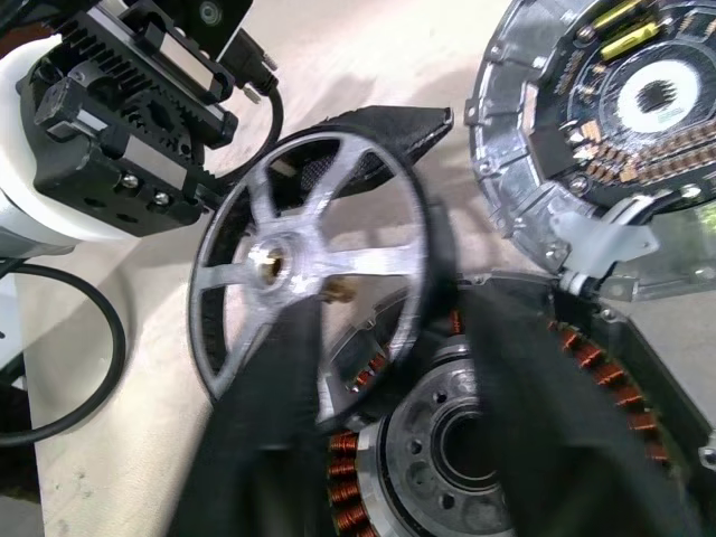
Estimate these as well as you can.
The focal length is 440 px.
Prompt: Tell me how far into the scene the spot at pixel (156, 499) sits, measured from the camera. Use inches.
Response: 7.3 inches.

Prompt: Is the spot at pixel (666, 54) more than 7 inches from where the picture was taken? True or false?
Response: False.

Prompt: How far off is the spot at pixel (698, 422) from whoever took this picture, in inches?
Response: 3.7 inches.

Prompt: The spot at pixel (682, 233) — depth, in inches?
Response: 3.8 inches.

